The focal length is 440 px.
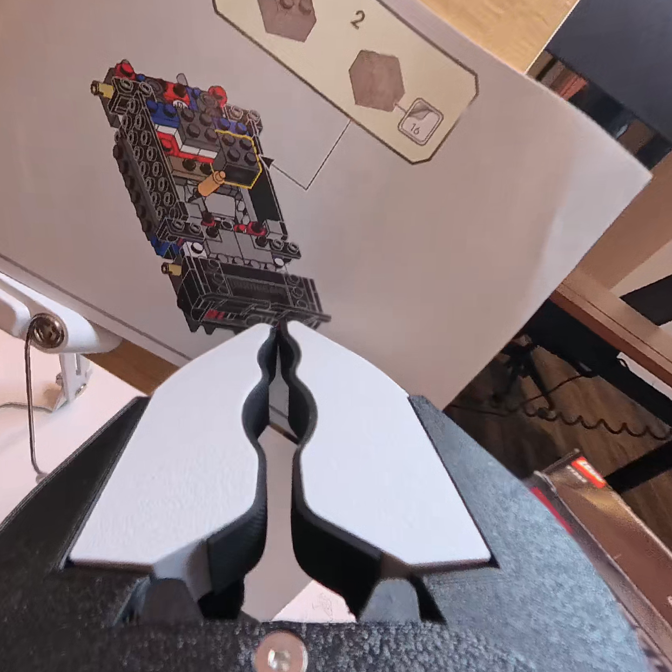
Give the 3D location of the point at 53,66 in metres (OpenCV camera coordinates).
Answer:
(-0.076, -0.072, 0.111)

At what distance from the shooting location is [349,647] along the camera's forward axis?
0.163 ft

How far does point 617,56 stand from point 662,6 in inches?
0.84

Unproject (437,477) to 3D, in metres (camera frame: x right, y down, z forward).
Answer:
(0.017, 0.025, 0.079)

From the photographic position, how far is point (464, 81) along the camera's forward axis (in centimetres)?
12.0

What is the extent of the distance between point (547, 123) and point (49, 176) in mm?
136

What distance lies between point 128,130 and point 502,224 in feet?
0.350

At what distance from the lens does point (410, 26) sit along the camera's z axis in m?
0.117

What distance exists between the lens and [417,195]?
126mm

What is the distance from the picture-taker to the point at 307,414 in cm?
9.5

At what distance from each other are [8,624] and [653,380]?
2136 millimetres

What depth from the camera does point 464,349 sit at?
0.450 ft

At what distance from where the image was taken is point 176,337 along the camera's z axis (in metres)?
0.133

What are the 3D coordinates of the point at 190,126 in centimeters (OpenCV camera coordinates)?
(-4.1, -5.7, 11.8)

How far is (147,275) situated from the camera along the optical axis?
0.127 metres

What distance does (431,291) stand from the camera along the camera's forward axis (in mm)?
132
